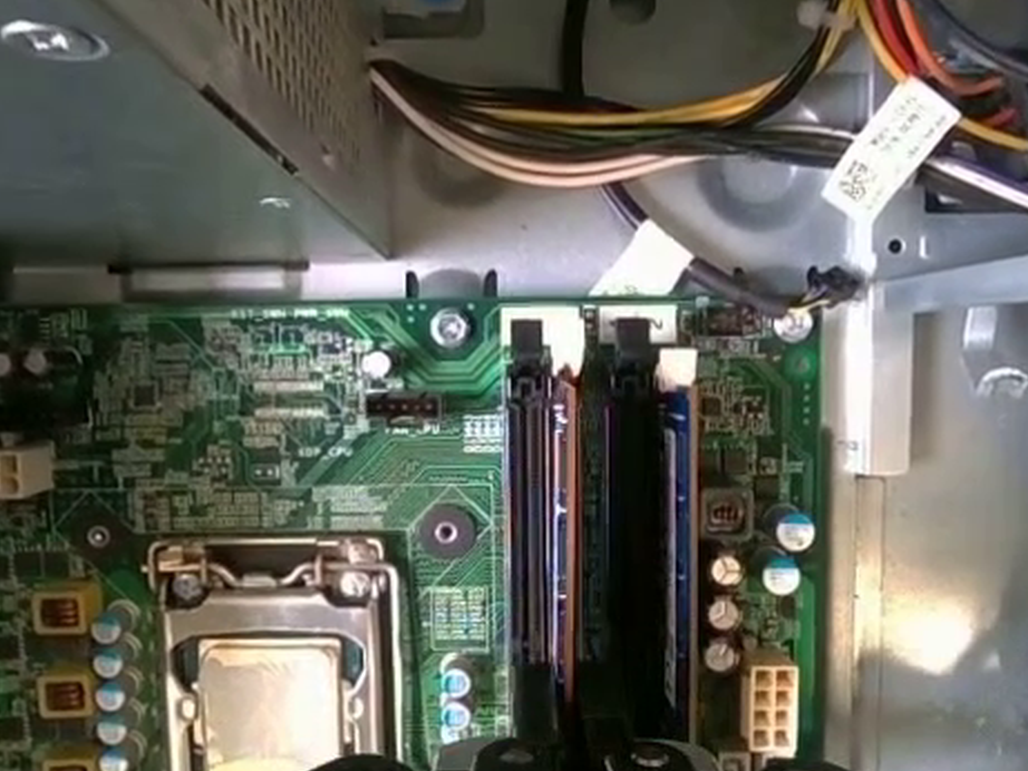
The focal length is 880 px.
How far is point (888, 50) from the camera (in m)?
0.15
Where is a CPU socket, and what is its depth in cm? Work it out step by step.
Pixel: (279, 627)
Endpoints: (166, 684), (397, 661)
Apparent span = √((397 - 166)² + (684 - 661)²) = 232 px
Real span ≈ 4.9 cm
Distance = focal length · real span / apparent span = 880 · 4.9 / 232 = 18.6 cm
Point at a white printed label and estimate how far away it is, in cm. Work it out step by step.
Pixel: (913, 116)
Endpoints: (863, 131), (913, 172)
Apparent span = √((913 - 863)² + (172 - 131)²) = 65 px
Real span ≈ 1.2 cm
Distance = focal length · real span / apparent span = 880 · 1.2 / 65 = 16.2 cm
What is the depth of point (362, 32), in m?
0.16
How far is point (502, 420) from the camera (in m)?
0.18
